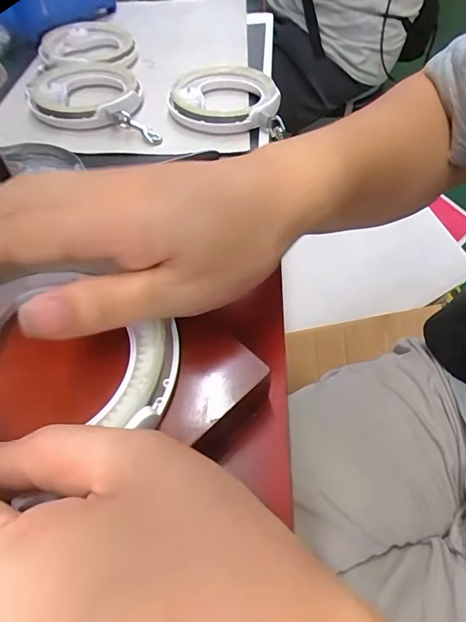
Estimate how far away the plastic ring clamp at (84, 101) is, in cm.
48.5
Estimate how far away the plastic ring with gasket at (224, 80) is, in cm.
48.3
